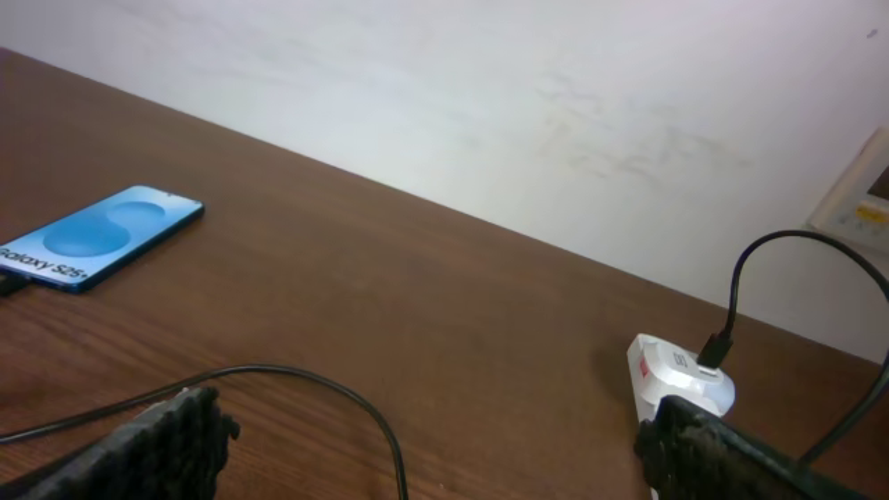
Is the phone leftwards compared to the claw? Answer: yes
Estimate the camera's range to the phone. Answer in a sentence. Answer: The camera is separated from the phone by 34.6 centimeters.
